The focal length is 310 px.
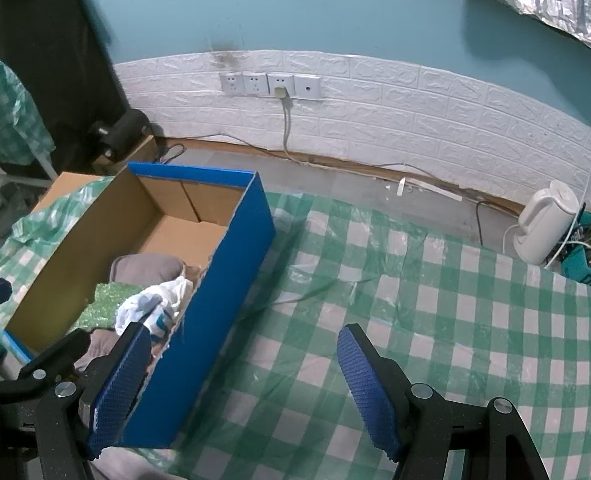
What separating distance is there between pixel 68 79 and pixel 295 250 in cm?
106.0

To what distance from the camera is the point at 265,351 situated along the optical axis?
0.33m

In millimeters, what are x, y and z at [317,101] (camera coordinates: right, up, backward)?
(79, 425, -891)

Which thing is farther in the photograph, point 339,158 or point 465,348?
point 339,158

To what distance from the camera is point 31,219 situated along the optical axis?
45.5cm

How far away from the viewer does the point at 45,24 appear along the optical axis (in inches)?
22.98

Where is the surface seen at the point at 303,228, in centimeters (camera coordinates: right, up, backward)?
(1.1, 1.6, -42.2)

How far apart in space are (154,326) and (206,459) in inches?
5.99

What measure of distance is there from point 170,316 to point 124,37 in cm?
110.5

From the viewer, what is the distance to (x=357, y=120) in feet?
2.95

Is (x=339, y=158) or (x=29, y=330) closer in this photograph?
(x=29, y=330)

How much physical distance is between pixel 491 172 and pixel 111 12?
55.27 inches

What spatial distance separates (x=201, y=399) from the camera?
29.0 cm

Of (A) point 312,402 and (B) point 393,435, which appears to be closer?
(B) point 393,435

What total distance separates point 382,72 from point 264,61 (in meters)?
0.35

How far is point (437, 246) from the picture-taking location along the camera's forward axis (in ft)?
1.32

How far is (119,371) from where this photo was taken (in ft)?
0.25

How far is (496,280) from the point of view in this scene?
0.37m

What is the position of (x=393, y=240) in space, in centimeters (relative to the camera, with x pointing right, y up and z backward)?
(13.7, 0.0, -41.4)

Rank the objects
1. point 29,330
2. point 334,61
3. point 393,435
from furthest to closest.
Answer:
point 334,61, point 29,330, point 393,435

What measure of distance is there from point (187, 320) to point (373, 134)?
2.818 ft

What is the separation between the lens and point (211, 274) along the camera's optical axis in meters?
0.27

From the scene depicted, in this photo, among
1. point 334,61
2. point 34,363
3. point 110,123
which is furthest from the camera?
point 110,123
